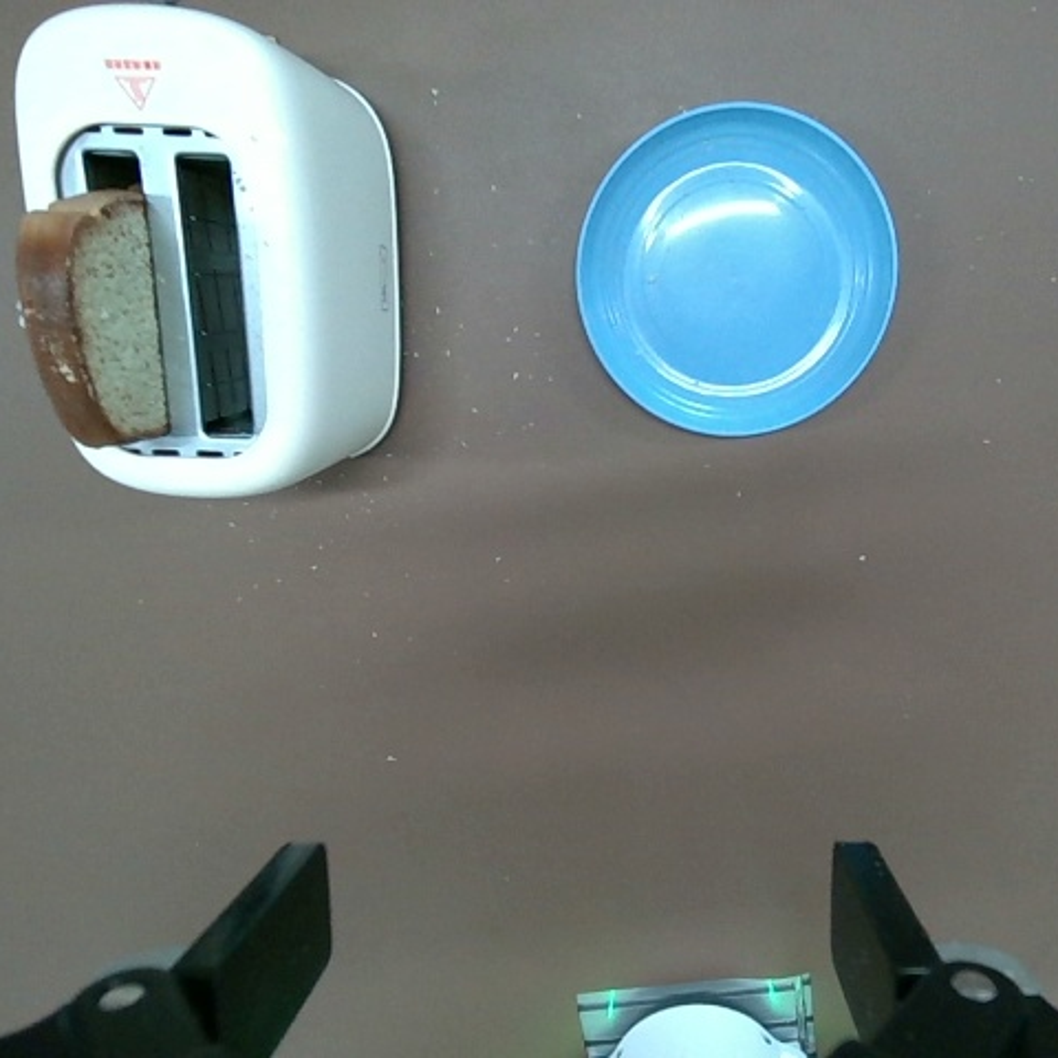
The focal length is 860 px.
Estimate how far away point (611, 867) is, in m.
0.673
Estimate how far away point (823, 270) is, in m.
0.540
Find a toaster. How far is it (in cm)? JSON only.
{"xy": [256, 155], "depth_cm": 38.0}
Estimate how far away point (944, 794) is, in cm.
65.5
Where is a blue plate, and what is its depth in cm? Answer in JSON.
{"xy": [735, 254], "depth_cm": 53.9}
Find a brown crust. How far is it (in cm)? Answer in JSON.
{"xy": [49, 232], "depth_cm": 33.4}
